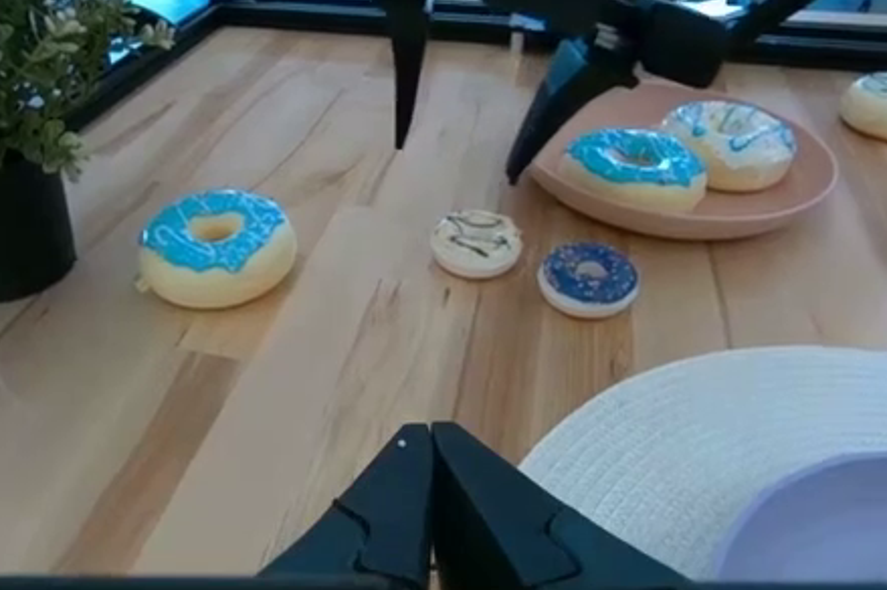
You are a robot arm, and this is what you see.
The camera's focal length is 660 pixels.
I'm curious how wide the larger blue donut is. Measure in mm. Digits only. 77
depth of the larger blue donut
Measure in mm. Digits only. 324
